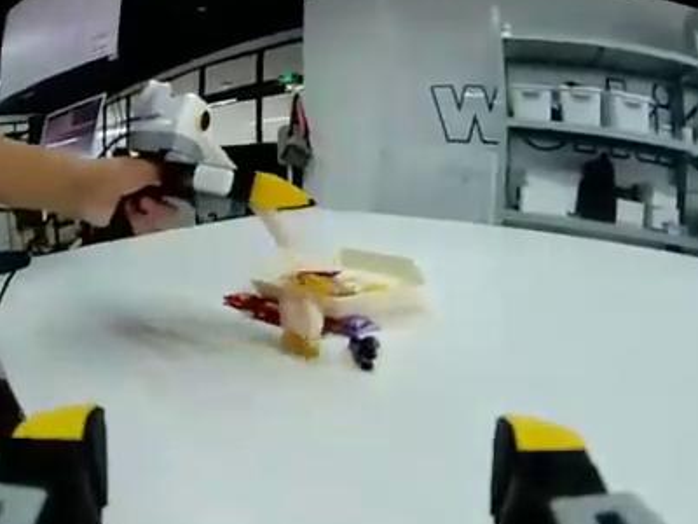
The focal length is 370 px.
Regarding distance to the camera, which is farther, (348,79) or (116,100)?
(116,100)

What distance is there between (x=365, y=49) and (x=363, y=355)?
2757mm

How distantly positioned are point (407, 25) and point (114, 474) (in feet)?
10.35

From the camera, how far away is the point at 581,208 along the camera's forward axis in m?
2.08

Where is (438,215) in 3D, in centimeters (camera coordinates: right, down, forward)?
(32.4, -16.2, 128.0)

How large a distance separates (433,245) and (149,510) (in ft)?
2.42

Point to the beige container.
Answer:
[370,278]

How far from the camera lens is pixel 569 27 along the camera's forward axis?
1.99m

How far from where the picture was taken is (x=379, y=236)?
2.824ft

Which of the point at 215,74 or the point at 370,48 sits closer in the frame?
the point at 370,48

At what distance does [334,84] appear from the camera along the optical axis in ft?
8.60

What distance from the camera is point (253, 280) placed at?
39.5cm

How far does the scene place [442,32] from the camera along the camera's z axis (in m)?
2.40

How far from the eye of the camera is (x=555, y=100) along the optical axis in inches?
72.69

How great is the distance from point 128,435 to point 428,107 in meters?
2.84

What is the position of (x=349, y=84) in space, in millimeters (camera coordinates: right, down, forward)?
(39, -1350, 2576)

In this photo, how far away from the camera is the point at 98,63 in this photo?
580mm

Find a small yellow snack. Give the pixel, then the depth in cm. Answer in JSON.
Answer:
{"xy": [301, 322], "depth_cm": 29.7}

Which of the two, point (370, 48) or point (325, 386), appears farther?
point (370, 48)
